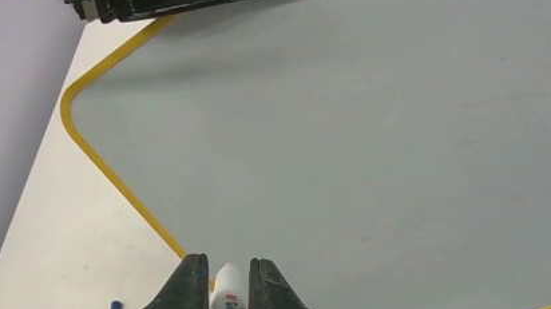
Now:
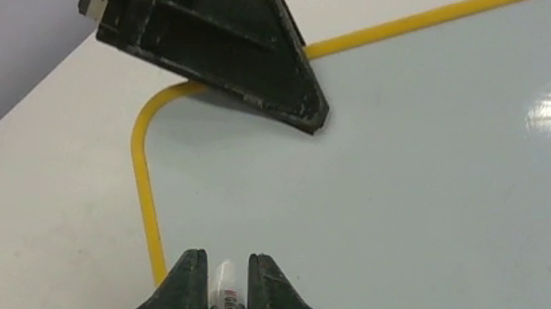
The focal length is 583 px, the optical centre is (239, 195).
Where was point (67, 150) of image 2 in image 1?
[87, 180]
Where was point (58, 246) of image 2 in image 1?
[111, 249]
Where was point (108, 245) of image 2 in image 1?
[145, 233]
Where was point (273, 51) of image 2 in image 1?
moved
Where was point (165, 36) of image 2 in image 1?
moved
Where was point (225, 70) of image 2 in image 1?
moved
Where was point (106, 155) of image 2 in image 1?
hidden
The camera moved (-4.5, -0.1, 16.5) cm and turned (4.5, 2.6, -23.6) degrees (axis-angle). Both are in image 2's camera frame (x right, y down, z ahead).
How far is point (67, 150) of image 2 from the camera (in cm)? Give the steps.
Match in image 1: (87, 180)
Lens distortion: small
With the camera's turn undone = (87, 180) rotated by (-4.5, -2.6, 23.6) degrees = (69, 159)
Parallax in y = 159 - 150 = 9 px, too small to triangulate
Estimated depth: about 63.0 cm
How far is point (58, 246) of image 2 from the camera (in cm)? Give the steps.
Match in image 1: (111, 249)
Lens distortion: small
With the camera's turn undone = (111, 249) rotated by (-4.5, -2.6, 23.6) degrees = (62, 233)
Parallax in y = 233 - 246 = -13 px
Pixels from centre = 233 - 195 = 38 px
Depth = (focal length * move down - pixels from centre * move ahead) / parallax = (583 * (-0.1) - 38 * 16.5) / (-13) = (-58.3 - 627) / (-13) = -685.3 / (-13) = 52.7 cm
